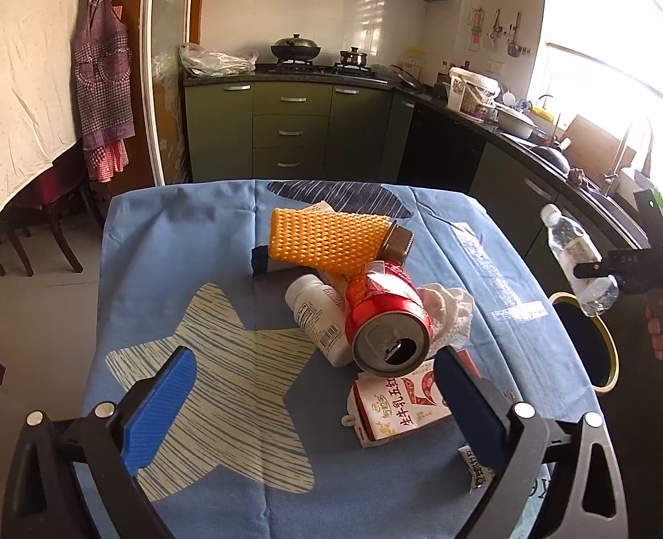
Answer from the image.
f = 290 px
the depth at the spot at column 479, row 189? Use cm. 106.6
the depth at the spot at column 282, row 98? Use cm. 147.7
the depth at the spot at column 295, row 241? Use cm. 27.7
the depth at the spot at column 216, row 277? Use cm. 31.2
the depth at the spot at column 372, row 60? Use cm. 184.3
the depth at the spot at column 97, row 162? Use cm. 83.8
